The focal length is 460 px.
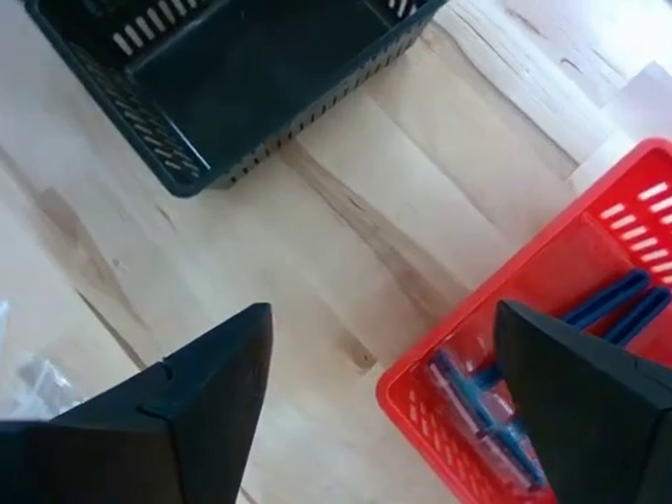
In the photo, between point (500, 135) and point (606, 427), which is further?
point (500, 135)

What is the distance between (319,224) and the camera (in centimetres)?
22.9

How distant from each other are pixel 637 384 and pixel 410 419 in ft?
0.354

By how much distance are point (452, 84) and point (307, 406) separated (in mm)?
179

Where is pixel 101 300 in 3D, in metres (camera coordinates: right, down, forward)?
(-0.114, 0.023, 0.225)

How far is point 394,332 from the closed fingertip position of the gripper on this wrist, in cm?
11.4

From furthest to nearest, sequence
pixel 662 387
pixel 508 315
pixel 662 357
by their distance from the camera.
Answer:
pixel 662 357, pixel 508 315, pixel 662 387

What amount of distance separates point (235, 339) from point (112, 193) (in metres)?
0.180

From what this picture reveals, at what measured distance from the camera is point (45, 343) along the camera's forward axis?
0.222 meters

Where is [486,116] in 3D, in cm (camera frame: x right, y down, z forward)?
(7.9, -7.1, 23.6)

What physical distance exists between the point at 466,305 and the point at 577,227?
0.096 metres

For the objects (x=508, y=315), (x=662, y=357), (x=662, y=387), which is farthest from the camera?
(x=662, y=357)

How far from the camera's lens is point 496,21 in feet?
0.799

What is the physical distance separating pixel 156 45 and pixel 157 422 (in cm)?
23.4

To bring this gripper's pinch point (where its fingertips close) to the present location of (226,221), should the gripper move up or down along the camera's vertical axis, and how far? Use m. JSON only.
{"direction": "up", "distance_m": 0.033}

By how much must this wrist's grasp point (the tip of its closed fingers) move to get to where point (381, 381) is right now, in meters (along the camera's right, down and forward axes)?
(0.002, 0.028, 0.054)

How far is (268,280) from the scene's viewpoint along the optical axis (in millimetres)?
225

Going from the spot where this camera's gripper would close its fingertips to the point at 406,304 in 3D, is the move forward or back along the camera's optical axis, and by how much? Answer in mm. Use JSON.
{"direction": "forward", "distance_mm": 113}

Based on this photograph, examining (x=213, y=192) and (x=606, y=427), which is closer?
(x=606, y=427)

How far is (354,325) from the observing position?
8.71 inches

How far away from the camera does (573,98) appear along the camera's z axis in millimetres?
236

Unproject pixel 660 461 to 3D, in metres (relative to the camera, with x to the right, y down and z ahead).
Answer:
(0.045, 0.029, 0.061)

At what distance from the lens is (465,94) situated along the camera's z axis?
0.238 metres

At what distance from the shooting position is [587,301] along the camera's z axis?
0.695 ft

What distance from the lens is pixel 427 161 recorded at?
23.3cm

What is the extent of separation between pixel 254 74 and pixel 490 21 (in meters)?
0.131
